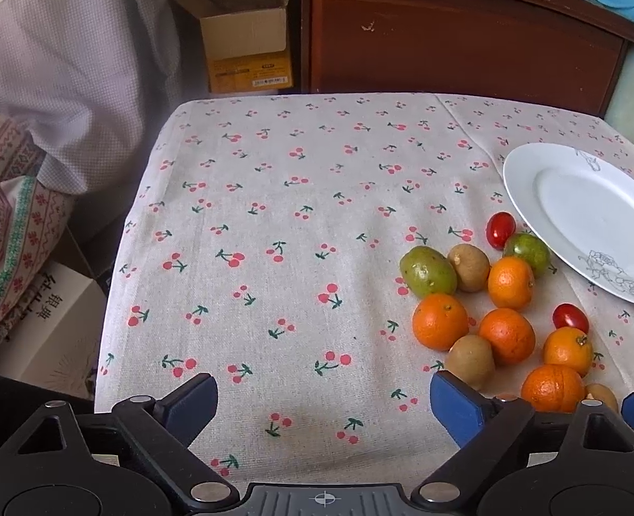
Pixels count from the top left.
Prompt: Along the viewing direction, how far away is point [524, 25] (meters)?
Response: roughly 0.366 meters

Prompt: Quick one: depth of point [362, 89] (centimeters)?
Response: roughly 43.9 centimeters

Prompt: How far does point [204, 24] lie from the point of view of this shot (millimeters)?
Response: roughly 475 millimeters

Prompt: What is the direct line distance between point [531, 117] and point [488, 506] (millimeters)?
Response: roughly 469 millimeters

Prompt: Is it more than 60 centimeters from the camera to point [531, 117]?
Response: no

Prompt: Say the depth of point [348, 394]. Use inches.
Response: roughly 7.0 inches

